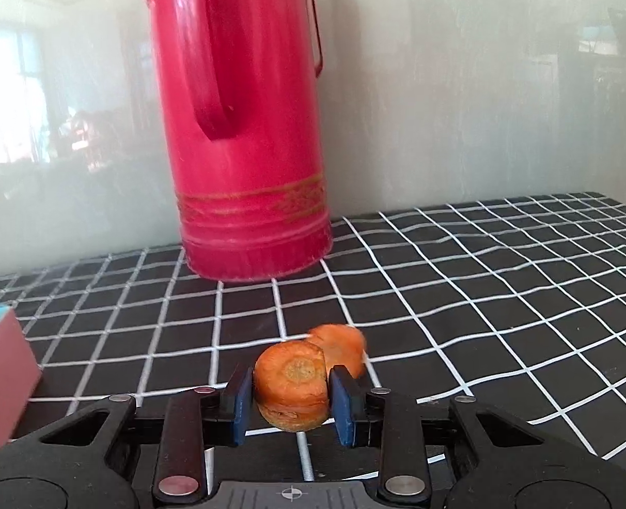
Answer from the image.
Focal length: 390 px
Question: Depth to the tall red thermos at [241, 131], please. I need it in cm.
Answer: 27.8 cm.

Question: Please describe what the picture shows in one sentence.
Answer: A black gripper holds an orange piece of carrot, with another piece just behind it, above a black surface with a white grid pattern, while a tall red container with a handle stands against a pale, glossy wall.

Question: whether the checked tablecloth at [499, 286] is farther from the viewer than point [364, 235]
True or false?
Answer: False.

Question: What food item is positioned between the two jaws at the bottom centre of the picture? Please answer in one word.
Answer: Carrot

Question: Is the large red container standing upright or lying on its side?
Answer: Standing upright

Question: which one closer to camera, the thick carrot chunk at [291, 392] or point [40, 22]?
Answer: The thick carrot chunk at [291, 392].

